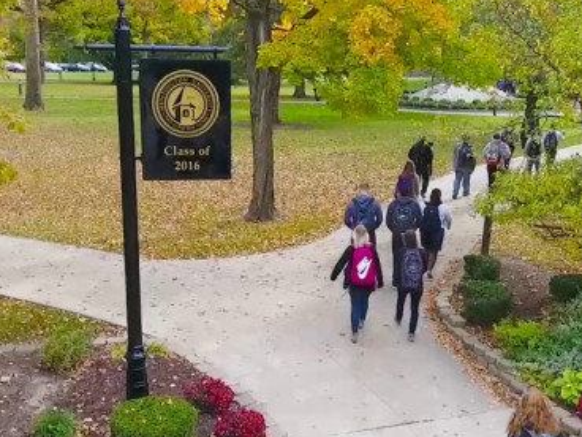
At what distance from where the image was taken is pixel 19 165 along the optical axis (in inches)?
861

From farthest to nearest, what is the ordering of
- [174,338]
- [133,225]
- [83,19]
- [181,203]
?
[83,19] > [181,203] > [174,338] > [133,225]

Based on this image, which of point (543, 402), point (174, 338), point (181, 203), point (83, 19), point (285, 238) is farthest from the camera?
point (83, 19)

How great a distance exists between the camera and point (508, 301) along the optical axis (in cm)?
989

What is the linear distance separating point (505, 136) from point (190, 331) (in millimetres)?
4416

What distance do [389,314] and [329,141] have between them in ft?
57.8

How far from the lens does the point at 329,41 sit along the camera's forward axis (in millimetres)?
13595

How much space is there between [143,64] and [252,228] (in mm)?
7977

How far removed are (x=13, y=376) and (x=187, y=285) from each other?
3.71m

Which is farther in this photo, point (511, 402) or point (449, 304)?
point (449, 304)

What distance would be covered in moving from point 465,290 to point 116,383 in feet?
14.6

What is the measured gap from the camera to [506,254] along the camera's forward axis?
13.5m

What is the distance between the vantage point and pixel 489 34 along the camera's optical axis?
377 inches

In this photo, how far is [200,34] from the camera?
3957 cm

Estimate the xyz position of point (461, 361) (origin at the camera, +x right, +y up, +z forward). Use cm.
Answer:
(191, -161, 917)

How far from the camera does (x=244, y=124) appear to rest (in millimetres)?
32734

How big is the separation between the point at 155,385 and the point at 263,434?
168cm

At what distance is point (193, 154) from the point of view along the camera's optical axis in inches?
299

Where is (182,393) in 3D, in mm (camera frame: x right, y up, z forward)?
(-1012, -1653, 7954)

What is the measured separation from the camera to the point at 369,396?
8.31 meters

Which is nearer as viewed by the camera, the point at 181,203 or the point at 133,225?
the point at 133,225

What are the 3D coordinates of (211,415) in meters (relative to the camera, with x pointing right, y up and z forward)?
(-0.71, -1.78, 7.56)
